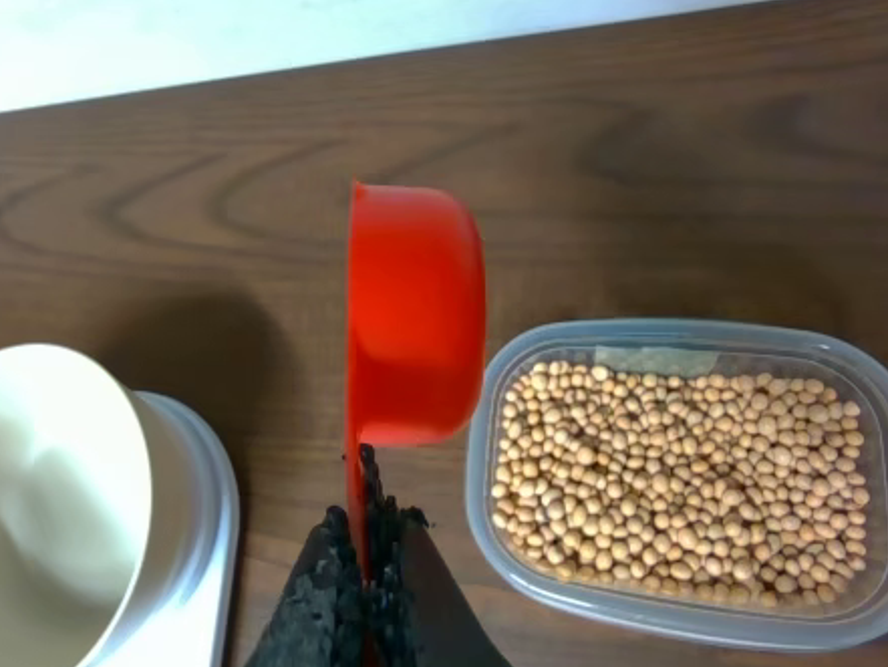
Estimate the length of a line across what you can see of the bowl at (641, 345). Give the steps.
Actual size ≈ 12.2 cm
Opposite edges: (687, 637), (716, 321)
Size in the image = √((716 - 687)² + (637 - 321)²) = 317 px
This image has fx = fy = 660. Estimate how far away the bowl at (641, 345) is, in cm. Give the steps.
Depth = focal length × actual size / size in the image = 660 × 12.2 / 317 = 25.4 cm
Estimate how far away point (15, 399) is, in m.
0.361
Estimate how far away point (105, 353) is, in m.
0.439
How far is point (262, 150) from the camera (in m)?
0.450
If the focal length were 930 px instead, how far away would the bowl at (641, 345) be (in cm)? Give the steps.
Depth = focal length × actual size / size in the image = 930 × 12.2 / 317 = 35.8 cm
